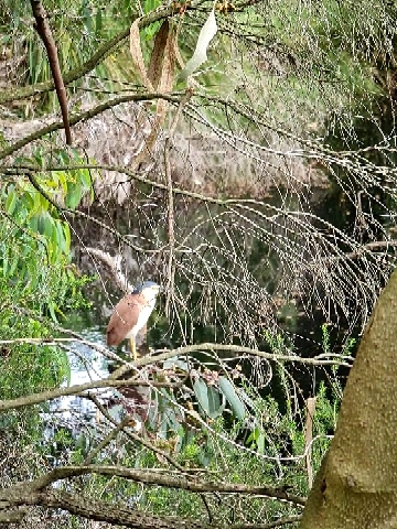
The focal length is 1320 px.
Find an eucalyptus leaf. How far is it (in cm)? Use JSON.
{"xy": [201, 46], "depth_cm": 349.7}
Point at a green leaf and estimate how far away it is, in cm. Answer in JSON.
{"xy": [232, 397], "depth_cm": 479.4}
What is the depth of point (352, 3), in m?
4.953
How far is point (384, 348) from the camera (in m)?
3.213
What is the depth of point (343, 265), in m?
4.967
